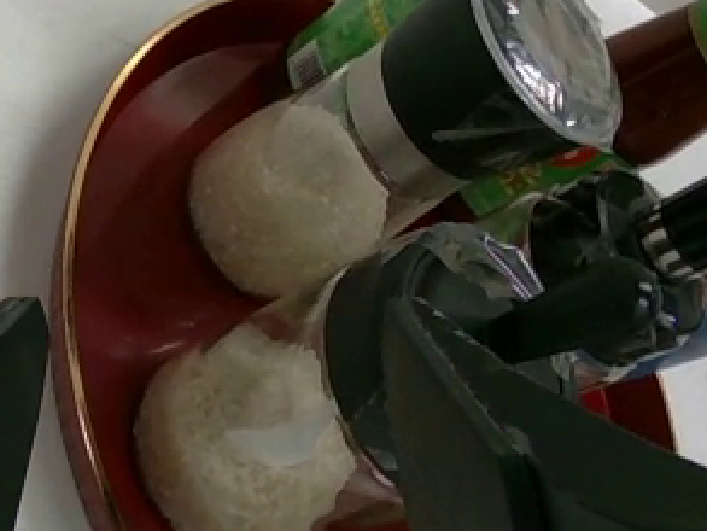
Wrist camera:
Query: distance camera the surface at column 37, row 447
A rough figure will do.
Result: 253 millimeters.
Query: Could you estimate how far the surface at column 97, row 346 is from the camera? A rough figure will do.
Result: 274 millimeters.
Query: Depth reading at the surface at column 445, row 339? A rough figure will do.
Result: 124 millimeters.
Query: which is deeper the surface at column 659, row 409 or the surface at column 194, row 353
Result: The surface at column 659, row 409.
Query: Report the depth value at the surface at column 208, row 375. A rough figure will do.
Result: 262 millimeters.
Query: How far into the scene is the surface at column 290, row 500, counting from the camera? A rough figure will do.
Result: 251 millimeters.
